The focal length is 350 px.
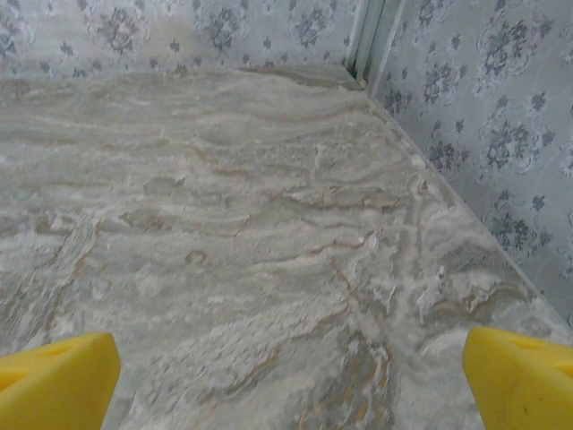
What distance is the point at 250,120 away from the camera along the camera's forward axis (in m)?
0.361

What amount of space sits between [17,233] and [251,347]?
0.182 metres

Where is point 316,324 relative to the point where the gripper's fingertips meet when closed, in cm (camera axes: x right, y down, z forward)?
(1.7, 3.4, 12.9)

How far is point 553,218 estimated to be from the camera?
29.7cm

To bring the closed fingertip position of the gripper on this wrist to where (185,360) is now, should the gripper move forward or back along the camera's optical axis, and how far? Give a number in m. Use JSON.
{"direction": "forward", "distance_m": 0.106}

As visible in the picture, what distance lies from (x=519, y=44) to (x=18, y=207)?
1.407 ft

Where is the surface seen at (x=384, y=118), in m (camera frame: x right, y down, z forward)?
(0.109, -0.109, 0.394)

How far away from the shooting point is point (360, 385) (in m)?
0.201

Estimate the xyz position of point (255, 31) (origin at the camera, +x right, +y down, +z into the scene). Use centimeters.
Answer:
(-4.0, -23.0, 43.6)

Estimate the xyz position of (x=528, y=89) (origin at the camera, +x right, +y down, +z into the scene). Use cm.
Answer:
(21.0, -11.0, 30.1)

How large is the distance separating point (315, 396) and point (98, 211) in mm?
201

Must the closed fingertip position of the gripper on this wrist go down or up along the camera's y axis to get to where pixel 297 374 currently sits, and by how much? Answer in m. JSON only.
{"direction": "down", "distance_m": 0.056}

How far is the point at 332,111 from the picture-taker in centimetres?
39.1

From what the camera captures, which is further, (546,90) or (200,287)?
(546,90)

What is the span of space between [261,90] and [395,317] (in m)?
0.290

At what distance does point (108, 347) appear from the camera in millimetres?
90

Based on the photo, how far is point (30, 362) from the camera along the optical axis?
0.075 metres

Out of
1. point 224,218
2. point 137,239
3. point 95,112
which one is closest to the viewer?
point 137,239

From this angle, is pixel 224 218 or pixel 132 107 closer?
pixel 224 218

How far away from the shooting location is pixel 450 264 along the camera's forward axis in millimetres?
267

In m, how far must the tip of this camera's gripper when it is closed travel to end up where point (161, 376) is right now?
0.133

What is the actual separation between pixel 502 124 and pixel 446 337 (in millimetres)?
220

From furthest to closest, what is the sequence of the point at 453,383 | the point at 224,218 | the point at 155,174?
the point at 155,174 > the point at 224,218 > the point at 453,383

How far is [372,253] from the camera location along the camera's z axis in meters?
0.265

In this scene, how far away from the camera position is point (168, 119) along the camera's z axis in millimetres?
346

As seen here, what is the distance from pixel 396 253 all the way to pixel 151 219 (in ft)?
0.614

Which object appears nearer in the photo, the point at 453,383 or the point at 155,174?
the point at 453,383
